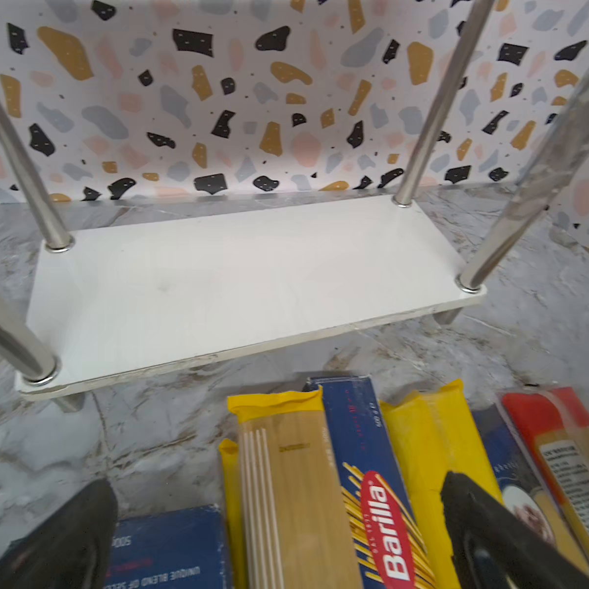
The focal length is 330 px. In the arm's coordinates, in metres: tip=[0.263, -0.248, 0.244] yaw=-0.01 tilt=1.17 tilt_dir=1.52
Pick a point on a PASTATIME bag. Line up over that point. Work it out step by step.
PASTATIME bag: pixel (295, 485)
Going straight down, the gripper lands at: (251, 557)
Offset right in the picture ≈ 0.032 m
Offset up in the picture ≈ 0.044 m
Picture right, in the arm's axes = (cos(yaw), sin(yaw)) = (cos(-0.01), sin(-0.01)) = (1.000, -0.010)
Picture up, in the arm's axes = (-sin(yaw), cos(yaw)) = (0.010, 1.000)
Move = offset right * picture right + offset up * picture up = 0.032 * (1.000, -0.010) + 0.044 * (0.010, 1.000) = (0.032, 0.044) m
Goal = tip + move = (0.263, -0.248) + (0.032, 0.044) = (0.295, -0.204) m
Distance to move = sqrt(0.032^2 + 0.044^2) = 0.054 m
Lined up already (within 0.02 m)? 0.054 >= 0.02, so no
